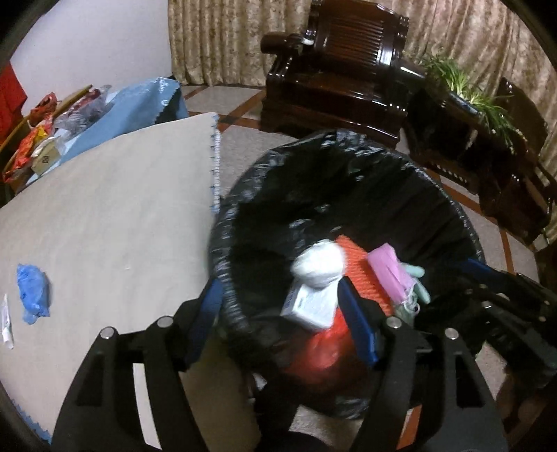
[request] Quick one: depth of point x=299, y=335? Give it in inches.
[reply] 9.5 in
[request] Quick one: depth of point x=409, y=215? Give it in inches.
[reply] 11.1 in
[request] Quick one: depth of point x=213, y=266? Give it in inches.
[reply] 7.1 in
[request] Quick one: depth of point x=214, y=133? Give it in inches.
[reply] 15.2 in
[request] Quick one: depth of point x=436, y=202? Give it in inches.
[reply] 9.8 in
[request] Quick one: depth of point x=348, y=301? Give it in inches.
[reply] 3.7 in
